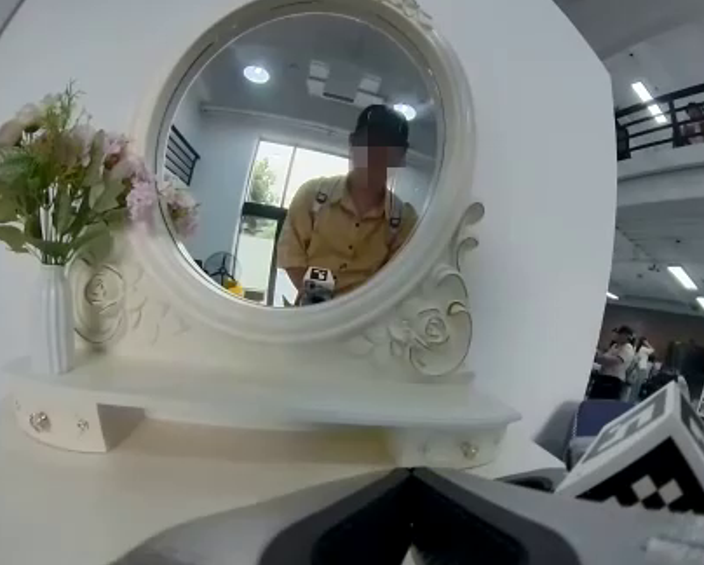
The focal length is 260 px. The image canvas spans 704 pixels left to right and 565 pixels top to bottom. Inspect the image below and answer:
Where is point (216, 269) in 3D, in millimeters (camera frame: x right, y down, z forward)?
(-193, -23, 371)

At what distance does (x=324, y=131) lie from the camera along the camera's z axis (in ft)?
1.337

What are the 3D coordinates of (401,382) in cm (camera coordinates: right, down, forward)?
(7.7, 16.0, 39.4)

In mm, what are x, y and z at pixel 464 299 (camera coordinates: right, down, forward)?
(185, 24, 410)

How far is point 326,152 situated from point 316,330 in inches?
10.74

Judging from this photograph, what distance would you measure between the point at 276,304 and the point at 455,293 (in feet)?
0.913

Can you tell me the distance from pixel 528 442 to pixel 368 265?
1.466 feet

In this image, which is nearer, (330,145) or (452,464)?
(452,464)

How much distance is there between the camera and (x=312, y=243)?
1.301ft

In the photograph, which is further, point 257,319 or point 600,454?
point 257,319

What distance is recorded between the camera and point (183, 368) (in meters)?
0.341

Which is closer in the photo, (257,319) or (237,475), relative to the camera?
(237,475)

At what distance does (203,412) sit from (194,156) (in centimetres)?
34.9

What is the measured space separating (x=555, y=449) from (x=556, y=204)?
0.654 m

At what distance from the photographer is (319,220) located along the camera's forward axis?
40.1 cm

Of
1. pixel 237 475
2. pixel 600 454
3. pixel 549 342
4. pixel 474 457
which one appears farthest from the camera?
pixel 549 342

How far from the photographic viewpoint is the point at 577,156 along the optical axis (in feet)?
1.688

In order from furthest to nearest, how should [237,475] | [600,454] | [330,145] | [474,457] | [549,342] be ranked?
[549,342] > [330,145] > [474,457] > [237,475] > [600,454]

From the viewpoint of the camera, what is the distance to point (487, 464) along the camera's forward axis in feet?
0.980

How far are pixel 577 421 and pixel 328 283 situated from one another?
0.670 m

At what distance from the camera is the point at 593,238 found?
533mm

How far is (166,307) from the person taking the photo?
13.42 inches

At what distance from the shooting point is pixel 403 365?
393mm
